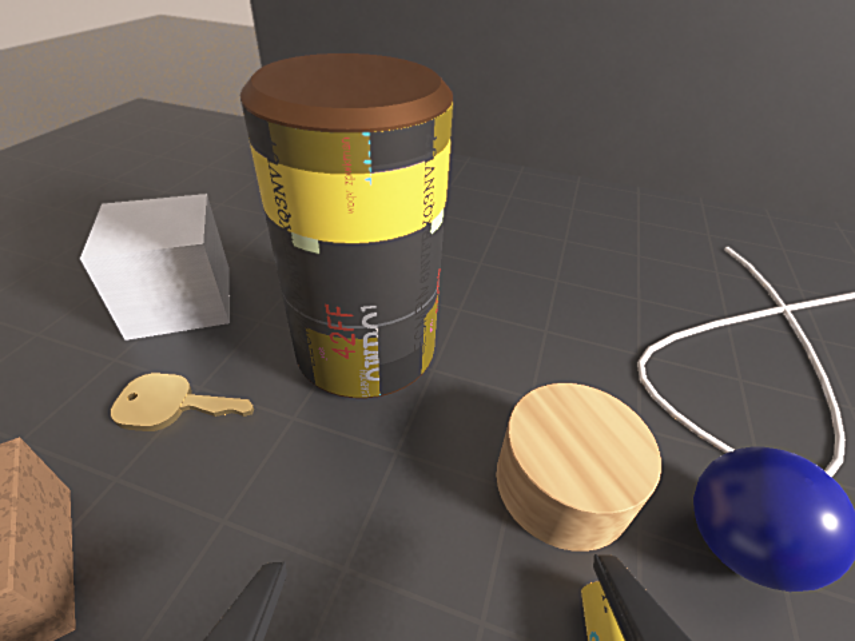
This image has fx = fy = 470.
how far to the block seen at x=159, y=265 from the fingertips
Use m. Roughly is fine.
approximately 0.17 m
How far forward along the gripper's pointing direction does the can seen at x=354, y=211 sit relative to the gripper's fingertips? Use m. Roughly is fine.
approximately 0.05 m
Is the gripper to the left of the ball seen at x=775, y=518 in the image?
yes
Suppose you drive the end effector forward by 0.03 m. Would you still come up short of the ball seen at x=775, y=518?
no
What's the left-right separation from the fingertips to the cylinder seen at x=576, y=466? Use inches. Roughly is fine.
2 in right
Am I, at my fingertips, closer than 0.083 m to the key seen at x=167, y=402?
no
